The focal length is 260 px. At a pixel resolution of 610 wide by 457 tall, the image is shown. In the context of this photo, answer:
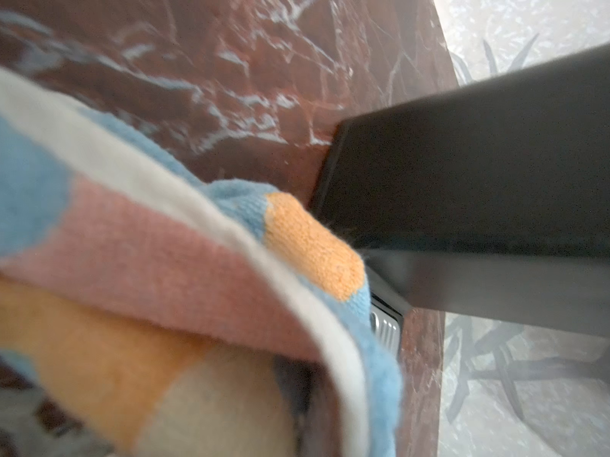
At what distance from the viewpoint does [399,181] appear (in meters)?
0.13

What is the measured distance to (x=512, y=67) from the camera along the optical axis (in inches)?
19.26

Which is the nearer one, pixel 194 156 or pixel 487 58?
pixel 194 156

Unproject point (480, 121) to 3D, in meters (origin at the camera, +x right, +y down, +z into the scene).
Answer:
(0.077, -0.044, 0.116)

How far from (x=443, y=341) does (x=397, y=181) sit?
37.1 cm

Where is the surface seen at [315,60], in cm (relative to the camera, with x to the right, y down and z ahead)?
(0.6, -10.0, 16.4)

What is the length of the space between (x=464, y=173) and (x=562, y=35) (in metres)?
0.55

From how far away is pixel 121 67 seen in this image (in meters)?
0.08

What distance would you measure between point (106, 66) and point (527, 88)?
0.16 metres

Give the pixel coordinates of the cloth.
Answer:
(130, 257)

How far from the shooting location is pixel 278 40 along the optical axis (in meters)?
0.14

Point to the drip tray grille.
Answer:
(385, 328)

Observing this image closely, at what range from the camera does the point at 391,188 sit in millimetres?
127

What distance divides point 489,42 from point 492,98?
47.7 centimetres

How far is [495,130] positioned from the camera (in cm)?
11.0

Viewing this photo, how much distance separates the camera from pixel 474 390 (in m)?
0.45

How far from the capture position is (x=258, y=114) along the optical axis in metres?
0.13

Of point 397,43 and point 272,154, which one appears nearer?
point 272,154

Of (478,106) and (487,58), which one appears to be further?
(487,58)
